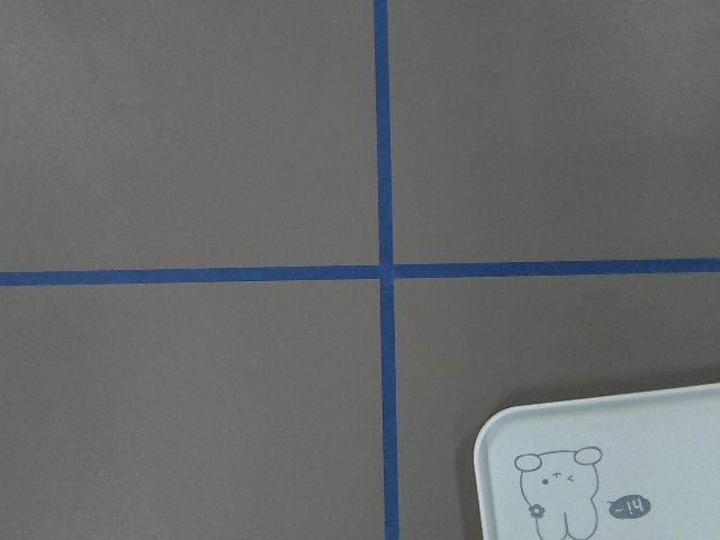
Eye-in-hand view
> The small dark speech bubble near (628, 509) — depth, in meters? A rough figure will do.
Roughly 0.36 m from the viewpoint.
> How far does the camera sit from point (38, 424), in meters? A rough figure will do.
The depth is 0.37 m.
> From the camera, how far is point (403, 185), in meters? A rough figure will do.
0.37 m, roughly.
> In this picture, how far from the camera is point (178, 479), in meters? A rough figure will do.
The depth is 0.37 m.
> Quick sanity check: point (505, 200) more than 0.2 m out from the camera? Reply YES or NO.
YES
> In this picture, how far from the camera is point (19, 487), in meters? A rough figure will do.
Maybe 0.37 m.
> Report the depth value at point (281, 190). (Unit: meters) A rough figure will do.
I'd estimate 0.38 m.
